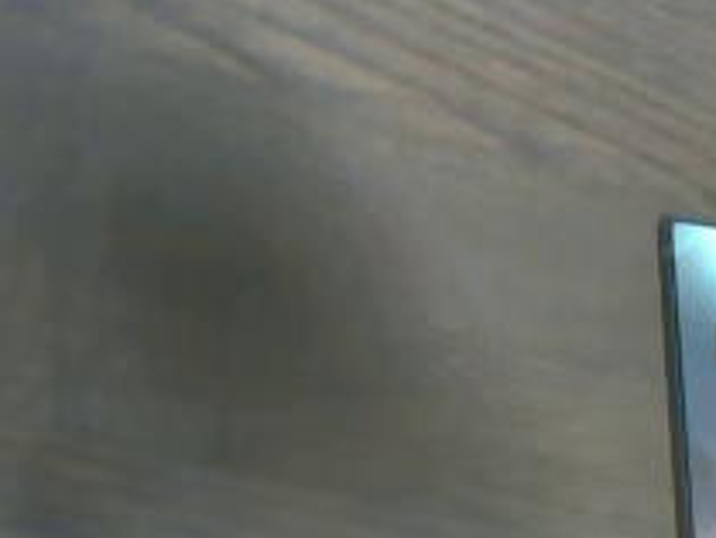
What's the spatial distance between the surface at (241, 197) and the surface at (577, 395)? Use cm.
12.2 centimetres
What's the spatial distance between the surface at (29, 118) and the surface at (395, 529)? Use cm.
15.7 centimetres
What's the spatial distance between the surface at (135, 430) and the surface at (659, 87)? Use cm.
23.6 centimetres
Which has the lower depth value, the surface at (29, 118) or the surface at (659, 87)?
the surface at (29, 118)
Depth reading at the surface at (135, 430)? Use cm.
32.5 centimetres
